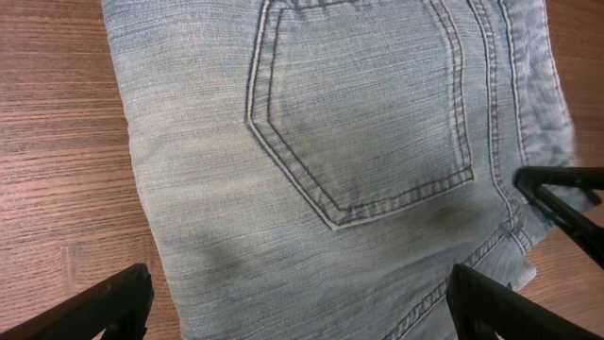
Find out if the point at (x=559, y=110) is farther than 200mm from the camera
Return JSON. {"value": true}
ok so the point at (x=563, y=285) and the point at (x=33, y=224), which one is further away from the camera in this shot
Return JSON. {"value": "point at (x=563, y=285)"}
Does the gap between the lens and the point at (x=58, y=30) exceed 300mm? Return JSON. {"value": false}
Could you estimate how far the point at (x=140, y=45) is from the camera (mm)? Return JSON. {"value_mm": 159}
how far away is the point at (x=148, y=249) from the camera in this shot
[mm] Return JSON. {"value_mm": 162}
